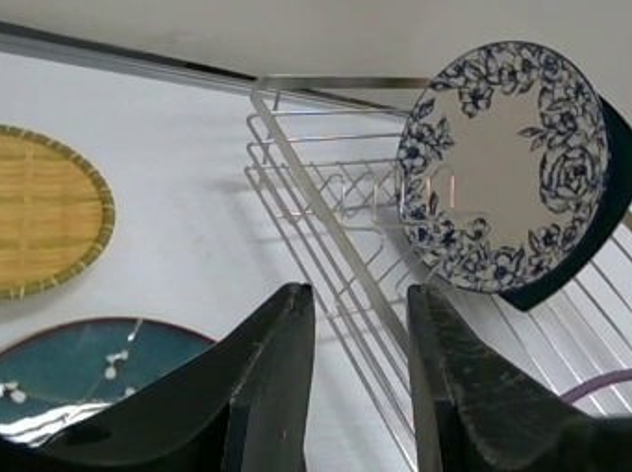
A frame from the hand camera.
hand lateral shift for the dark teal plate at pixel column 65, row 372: 8 in left
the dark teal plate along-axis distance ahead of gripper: 5 in
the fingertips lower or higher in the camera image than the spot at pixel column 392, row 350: higher
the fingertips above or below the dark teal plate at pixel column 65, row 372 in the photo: above
